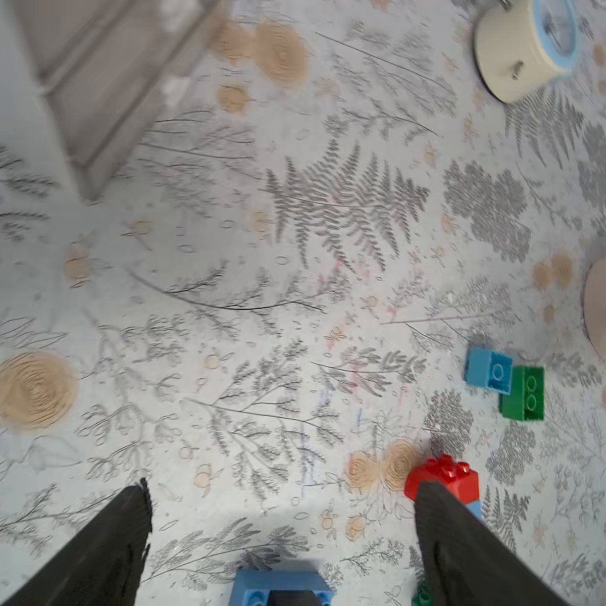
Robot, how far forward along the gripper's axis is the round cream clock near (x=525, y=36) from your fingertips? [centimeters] 30.2cm ahead.
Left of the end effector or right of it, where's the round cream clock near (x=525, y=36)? Going by the photo, right.
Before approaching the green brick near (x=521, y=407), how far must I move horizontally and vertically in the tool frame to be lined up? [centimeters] The gripper should go 22.3cm to the right and 12.9cm down.
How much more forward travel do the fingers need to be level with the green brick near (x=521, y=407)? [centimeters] 17.5cm ahead.
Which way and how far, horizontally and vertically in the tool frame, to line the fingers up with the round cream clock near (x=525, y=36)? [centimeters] Shift 21.7cm to the right and 15.0cm up.
